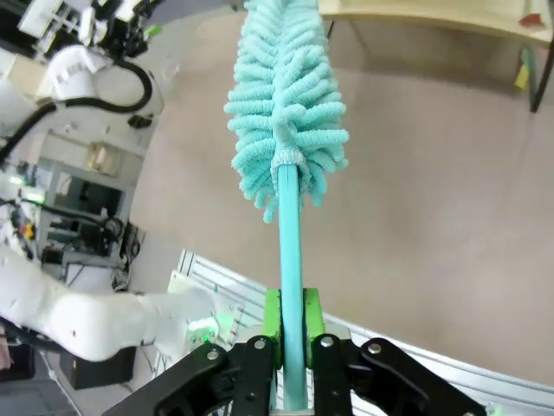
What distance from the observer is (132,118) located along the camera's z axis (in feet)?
7.747

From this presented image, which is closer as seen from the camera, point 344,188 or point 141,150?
point 344,188

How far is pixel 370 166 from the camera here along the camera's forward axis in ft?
1.514

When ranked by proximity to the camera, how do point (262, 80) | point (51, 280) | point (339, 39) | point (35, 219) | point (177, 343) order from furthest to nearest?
1. point (35, 219)
2. point (177, 343)
3. point (339, 39)
4. point (51, 280)
5. point (262, 80)

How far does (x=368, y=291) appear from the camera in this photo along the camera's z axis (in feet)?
1.415

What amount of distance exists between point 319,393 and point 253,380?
0.021 metres

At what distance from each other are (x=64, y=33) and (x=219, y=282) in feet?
15.659

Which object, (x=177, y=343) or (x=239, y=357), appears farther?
(x=177, y=343)

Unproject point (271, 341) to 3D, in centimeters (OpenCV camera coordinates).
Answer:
(-0.1, 4.6, 10.6)

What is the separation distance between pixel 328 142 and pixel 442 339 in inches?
14.28

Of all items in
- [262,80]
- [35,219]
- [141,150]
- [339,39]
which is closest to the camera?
[262,80]

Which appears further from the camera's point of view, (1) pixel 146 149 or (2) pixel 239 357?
(1) pixel 146 149

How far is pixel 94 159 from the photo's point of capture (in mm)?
2474

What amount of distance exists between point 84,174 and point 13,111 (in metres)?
1.528

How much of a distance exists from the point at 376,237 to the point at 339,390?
0.381 metres

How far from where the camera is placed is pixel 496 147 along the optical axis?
364 millimetres

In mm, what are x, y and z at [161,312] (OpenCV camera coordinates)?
(-239, 204, 606)

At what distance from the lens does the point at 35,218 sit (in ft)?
4.916

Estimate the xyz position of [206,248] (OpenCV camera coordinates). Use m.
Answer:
(-0.134, 0.064, 0.596)

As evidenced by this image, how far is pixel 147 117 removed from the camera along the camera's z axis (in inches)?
88.11

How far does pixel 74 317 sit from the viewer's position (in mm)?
398

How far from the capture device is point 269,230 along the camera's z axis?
53.2cm

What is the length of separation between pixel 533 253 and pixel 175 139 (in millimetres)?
741
